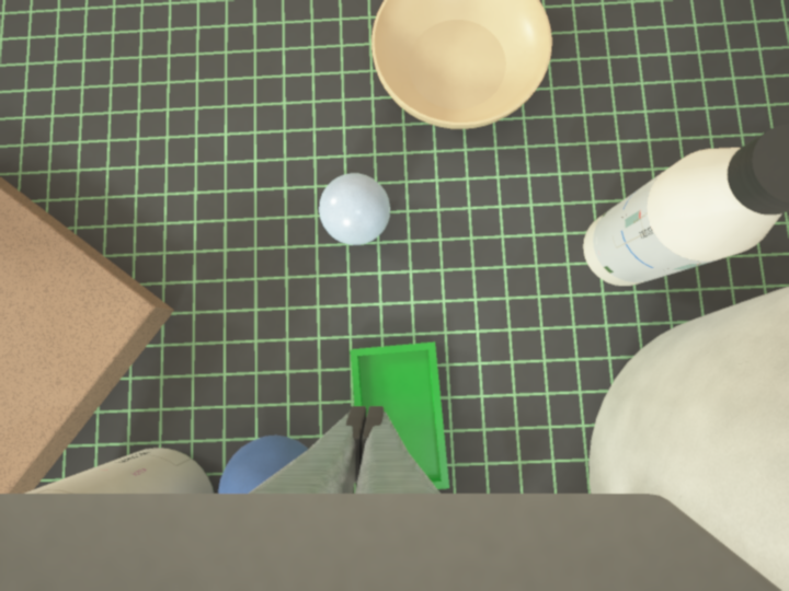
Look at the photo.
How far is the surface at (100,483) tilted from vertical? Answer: about 0 degrees
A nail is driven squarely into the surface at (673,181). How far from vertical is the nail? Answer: about 67 degrees
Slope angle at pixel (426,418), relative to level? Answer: about 0 degrees
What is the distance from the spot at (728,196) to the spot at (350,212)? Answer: about 17cm
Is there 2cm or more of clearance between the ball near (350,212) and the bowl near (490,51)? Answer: yes
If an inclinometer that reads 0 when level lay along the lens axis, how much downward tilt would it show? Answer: about 83 degrees
